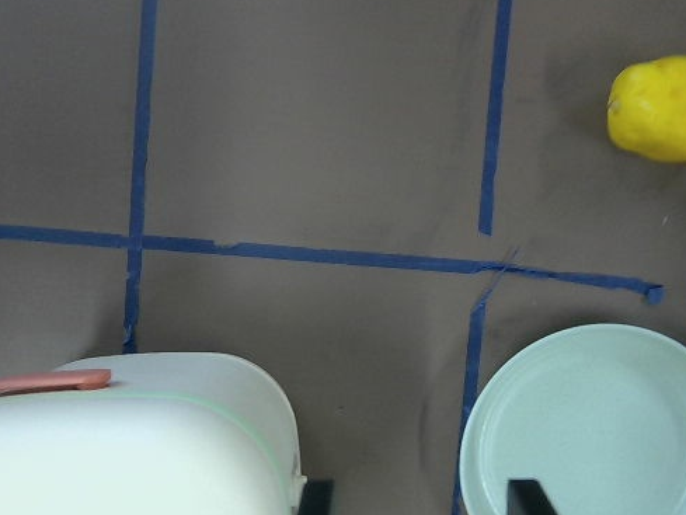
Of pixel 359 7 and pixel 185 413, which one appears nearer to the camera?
pixel 185 413

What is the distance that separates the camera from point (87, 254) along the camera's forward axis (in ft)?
1.525

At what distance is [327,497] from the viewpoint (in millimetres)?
145

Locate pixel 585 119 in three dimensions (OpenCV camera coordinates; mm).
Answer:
(171, -97, 451)

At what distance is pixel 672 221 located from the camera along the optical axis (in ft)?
1.486

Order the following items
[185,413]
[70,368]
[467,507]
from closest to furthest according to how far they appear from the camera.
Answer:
[185,413] < [70,368] < [467,507]

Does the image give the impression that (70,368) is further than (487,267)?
No

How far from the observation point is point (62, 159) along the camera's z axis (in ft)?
1.514

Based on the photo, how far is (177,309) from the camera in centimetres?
46.5

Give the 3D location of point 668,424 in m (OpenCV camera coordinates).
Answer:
(0.234, 0.120, 0.451)

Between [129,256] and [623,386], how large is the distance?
14.25 inches

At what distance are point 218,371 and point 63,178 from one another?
7.30 inches

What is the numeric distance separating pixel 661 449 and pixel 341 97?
340mm

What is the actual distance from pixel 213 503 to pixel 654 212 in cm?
35.4

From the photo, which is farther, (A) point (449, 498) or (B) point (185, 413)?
(A) point (449, 498)

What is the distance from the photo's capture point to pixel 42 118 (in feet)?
1.509

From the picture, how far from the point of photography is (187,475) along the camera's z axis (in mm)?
290

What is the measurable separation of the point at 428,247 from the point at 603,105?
0.519ft

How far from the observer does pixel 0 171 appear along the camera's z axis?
1.520 feet

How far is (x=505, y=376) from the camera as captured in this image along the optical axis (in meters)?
0.443

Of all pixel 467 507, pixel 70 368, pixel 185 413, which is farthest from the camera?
pixel 467 507

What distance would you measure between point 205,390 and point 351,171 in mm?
192

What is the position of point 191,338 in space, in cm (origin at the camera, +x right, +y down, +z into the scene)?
(-10.7, 5.8, 46.6)
